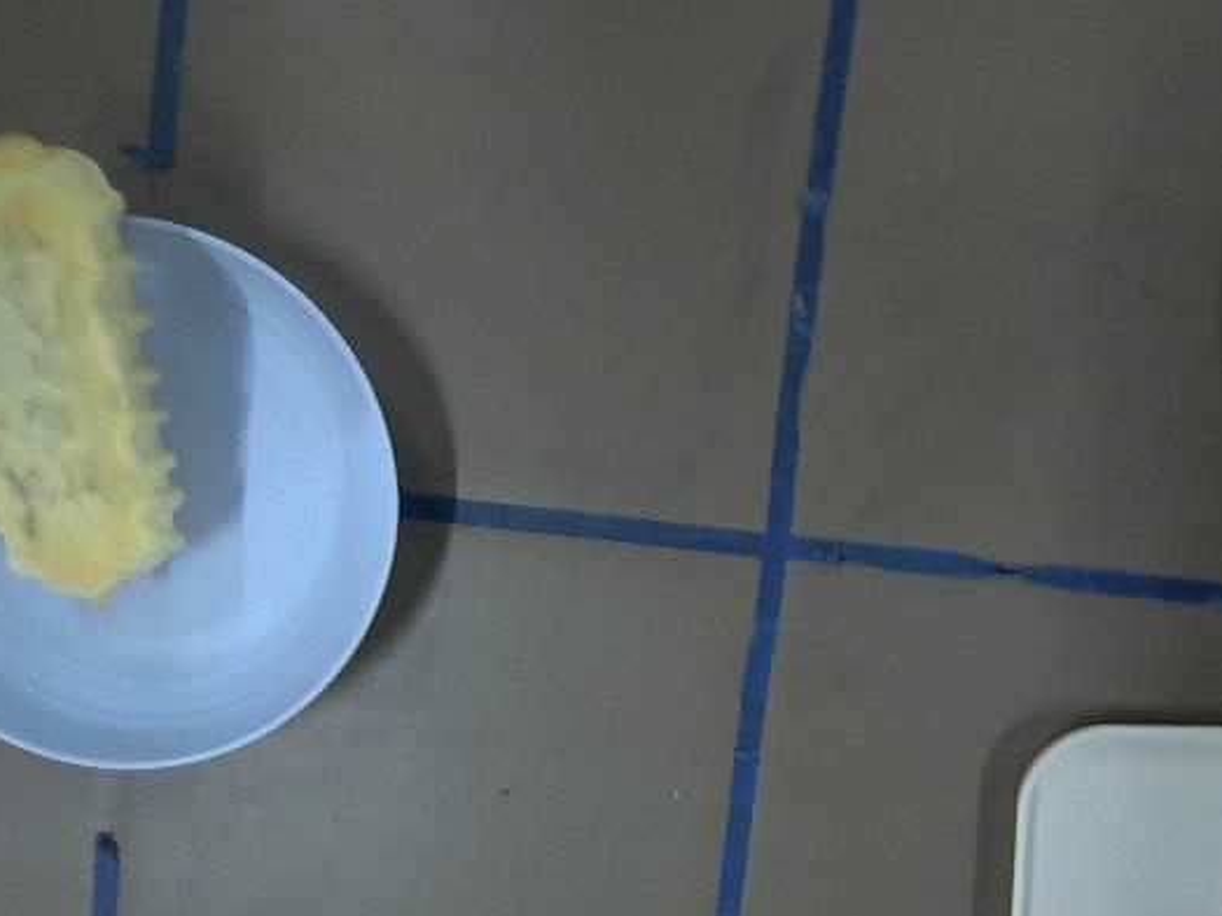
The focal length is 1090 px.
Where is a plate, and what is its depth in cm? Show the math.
Location: (223, 641)
Edges: (96, 765), (303, 294)
Size in pixels = sqrt((303 - 96)^2 + (765 - 294)^2) = 514 px
Physical size ≈ 18.9 cm
Depth = focal length * physical size / size in pixels = 1090 * 18.9 / 514 = 40.1 cm
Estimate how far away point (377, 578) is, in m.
0.40
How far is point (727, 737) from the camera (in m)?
0.42
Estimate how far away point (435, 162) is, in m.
0.40
